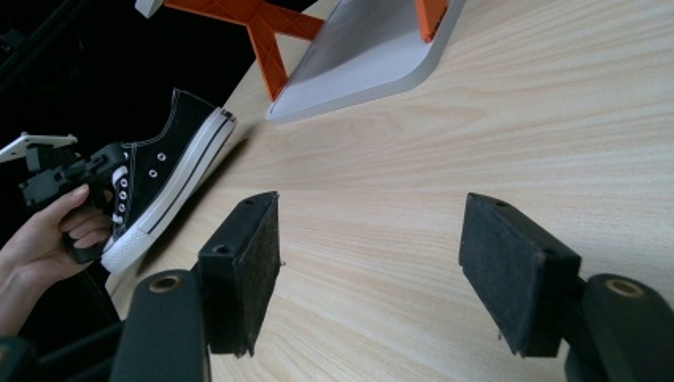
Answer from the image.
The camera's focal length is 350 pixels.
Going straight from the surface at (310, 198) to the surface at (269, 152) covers five inches.
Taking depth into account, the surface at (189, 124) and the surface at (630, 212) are sixteen inches apart.
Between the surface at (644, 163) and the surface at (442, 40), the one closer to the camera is the surface at (644, 163).
